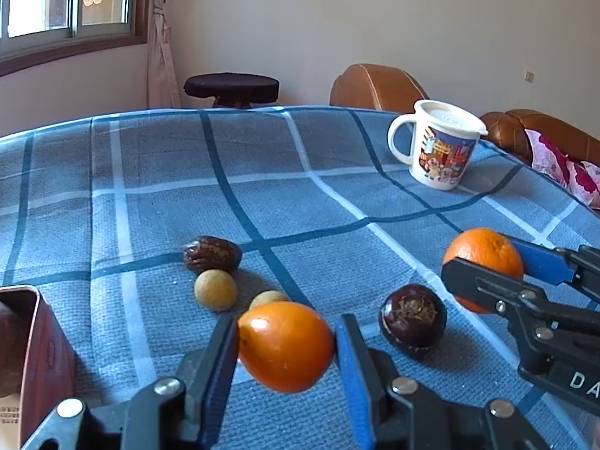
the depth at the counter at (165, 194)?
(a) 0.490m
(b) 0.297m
b
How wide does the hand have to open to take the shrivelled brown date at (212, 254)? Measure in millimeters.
21mm
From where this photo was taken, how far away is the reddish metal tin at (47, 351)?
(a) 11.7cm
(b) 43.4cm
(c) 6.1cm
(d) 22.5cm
a
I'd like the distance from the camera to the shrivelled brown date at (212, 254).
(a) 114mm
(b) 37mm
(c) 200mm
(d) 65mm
c
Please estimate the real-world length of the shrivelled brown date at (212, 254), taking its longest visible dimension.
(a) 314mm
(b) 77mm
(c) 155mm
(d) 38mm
d
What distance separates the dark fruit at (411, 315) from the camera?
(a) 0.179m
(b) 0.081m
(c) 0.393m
a
